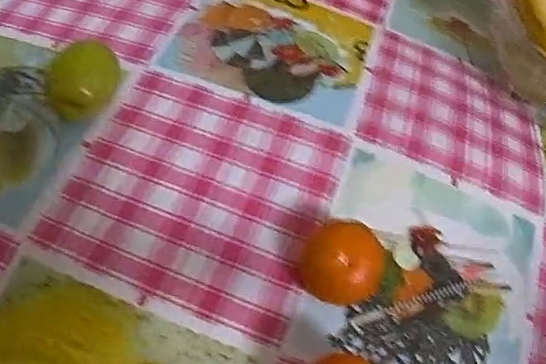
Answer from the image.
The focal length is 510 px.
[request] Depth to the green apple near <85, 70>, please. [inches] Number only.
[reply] 9.5
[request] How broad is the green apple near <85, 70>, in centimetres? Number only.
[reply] 4.2
